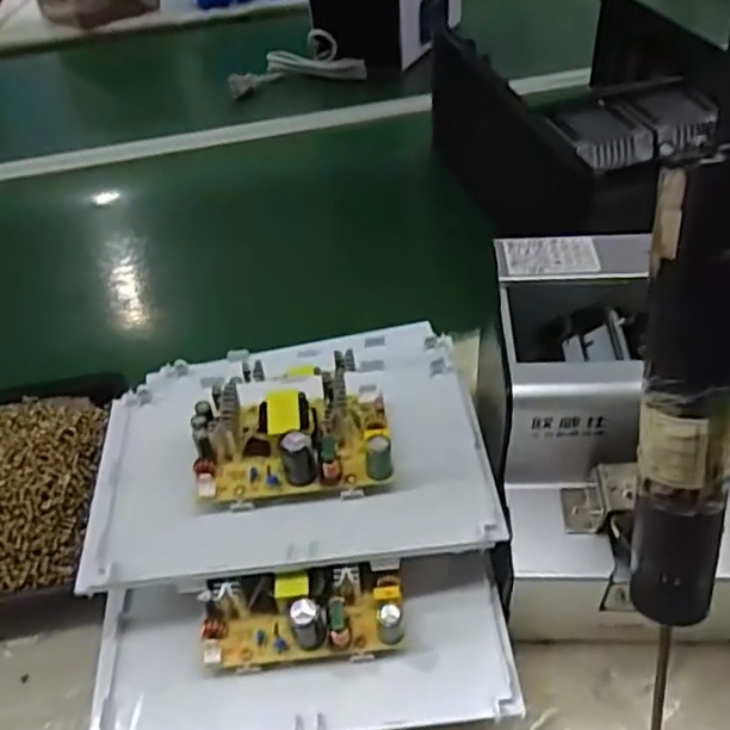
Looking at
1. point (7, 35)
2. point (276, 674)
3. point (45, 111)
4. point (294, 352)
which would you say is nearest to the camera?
point (276, 674)

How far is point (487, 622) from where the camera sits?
0.35m

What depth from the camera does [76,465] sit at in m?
0.41

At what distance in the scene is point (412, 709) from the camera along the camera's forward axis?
0.33 metres

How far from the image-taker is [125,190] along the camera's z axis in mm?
1387

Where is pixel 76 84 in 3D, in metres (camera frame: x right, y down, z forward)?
(-0.482, -0.470, 1.173)

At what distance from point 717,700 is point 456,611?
143mm

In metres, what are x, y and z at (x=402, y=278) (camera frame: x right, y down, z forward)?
(0.062, -0.143, 1.161)

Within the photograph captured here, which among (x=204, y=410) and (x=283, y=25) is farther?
(x=283, y=25)

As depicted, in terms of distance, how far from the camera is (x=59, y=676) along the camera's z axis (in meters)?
0.39

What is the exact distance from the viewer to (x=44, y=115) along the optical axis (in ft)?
5.25

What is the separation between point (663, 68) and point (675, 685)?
0.54 meters

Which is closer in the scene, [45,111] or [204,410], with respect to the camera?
[204,410]

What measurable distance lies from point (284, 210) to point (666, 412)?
991 mm

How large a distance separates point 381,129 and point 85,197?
69.1cm

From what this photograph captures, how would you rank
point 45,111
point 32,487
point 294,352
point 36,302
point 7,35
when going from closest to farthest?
1. point 32,487
2. point 294,352
3. point 7,35
4. point 36,302
5. point 45,111

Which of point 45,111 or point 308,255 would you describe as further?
point 45,111

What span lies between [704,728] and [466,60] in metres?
0.55

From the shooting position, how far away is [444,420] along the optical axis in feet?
1.25

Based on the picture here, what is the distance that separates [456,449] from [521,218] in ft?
1.20

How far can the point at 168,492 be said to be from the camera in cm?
37.0

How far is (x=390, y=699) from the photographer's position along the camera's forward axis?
33.0cm

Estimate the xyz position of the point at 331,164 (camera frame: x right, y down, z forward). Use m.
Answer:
(-0.053, -0.311, 1.084)
